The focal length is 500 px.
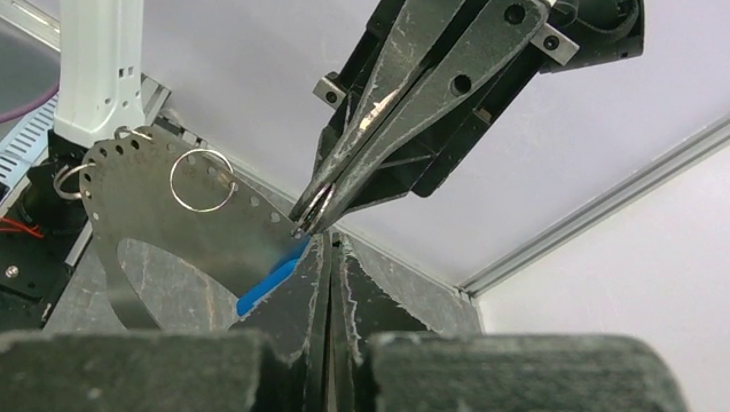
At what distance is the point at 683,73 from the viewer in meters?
0.752

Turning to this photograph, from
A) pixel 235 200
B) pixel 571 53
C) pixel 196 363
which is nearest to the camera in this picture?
pixel 196 363

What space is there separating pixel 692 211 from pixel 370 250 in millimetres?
518

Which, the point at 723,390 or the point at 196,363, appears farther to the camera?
the point at 723,390

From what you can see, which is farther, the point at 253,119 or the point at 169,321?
the point at 253,119

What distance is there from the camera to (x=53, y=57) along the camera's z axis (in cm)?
63.6

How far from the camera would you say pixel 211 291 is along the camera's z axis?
0.600 m

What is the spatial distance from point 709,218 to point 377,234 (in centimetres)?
54.3

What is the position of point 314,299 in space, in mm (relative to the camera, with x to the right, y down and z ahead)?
(-10, 18, 94)

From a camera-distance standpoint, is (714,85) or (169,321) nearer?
(169,321)

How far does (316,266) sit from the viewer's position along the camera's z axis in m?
0.114

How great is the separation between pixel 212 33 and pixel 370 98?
1.967 ft

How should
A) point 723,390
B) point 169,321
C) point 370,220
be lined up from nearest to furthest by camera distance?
point 169,321
point 723,390
point 370,220

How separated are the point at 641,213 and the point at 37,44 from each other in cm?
97.1

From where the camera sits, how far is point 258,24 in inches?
27.28

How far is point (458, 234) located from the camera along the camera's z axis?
989mm

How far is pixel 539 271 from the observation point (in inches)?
38.83

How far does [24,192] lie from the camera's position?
48.0cm

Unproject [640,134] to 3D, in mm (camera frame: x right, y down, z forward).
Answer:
(447, -117, 826)

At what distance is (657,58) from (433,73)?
69.6 cm

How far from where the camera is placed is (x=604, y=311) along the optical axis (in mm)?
844

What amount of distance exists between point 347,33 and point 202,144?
30.2cm

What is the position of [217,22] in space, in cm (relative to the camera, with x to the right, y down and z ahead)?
(-21.3, -26.5, 69.1)
